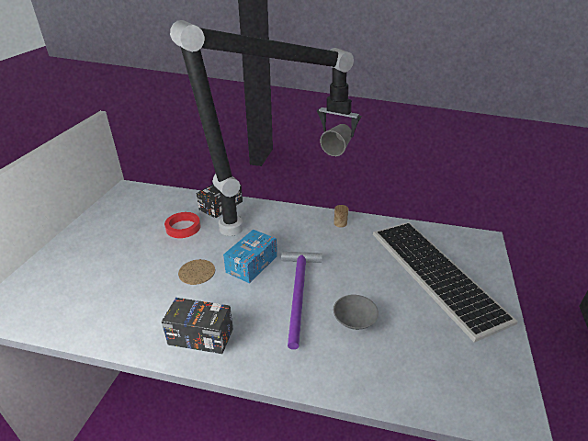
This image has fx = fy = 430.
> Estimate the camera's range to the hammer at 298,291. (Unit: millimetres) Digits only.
1044
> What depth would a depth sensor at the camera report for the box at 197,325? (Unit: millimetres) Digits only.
893
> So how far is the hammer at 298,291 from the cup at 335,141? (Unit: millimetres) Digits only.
578
